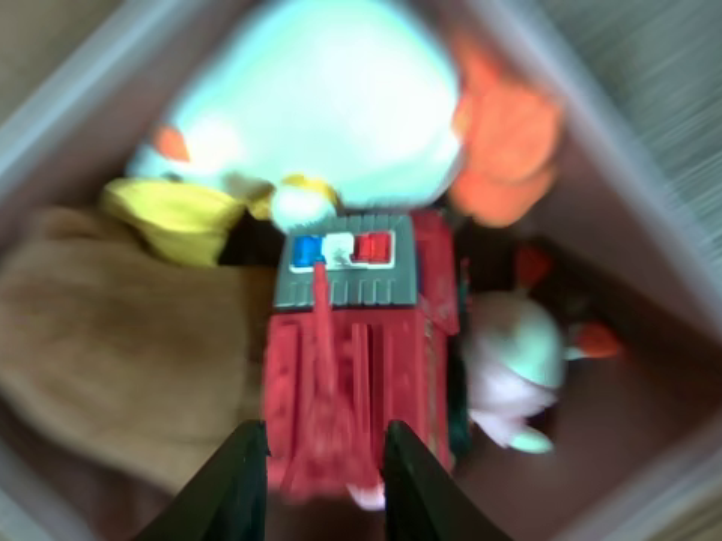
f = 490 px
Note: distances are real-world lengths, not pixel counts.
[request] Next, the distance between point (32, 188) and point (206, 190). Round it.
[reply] Just about 0.05 meters.
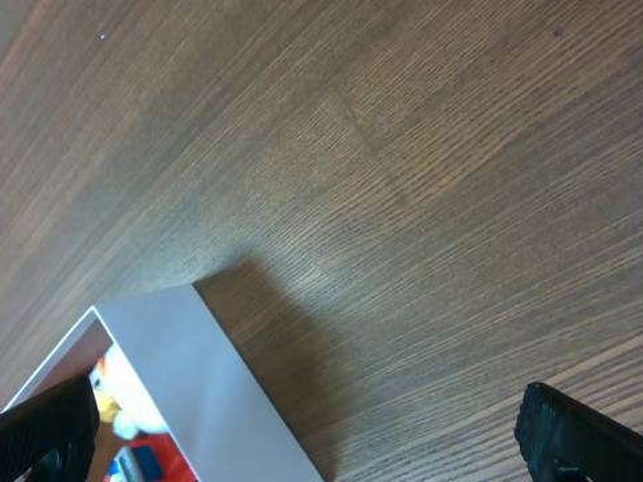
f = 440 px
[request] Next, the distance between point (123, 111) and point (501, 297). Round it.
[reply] Just about 0.33 meters.
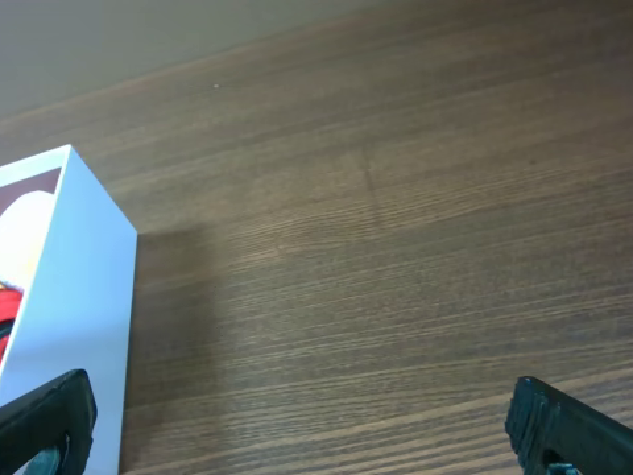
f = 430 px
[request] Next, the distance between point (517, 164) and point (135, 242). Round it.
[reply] Just about 0.30 meters.
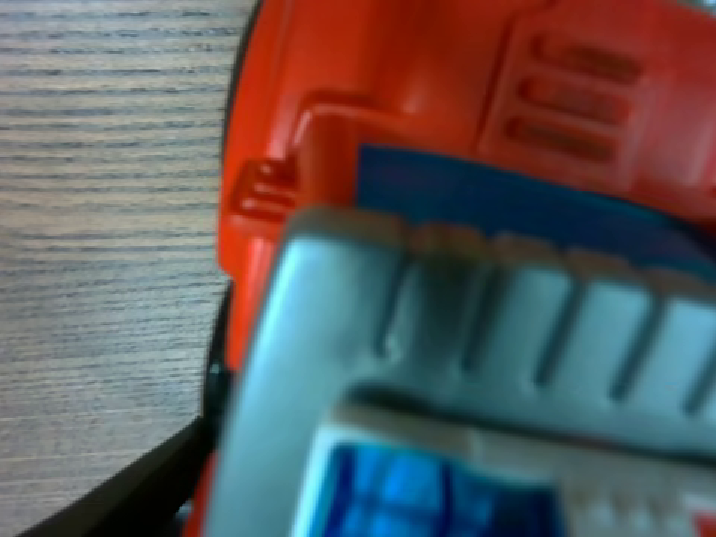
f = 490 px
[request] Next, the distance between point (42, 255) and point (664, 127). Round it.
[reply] Just about 0.11 meters.
